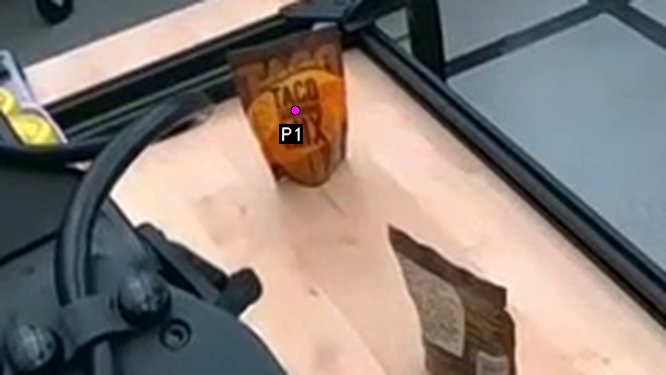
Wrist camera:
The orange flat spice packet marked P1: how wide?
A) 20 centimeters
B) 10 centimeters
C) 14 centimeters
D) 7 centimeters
D) 7 centimeters
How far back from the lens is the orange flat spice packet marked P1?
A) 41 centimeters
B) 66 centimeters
B) 66 centimeters
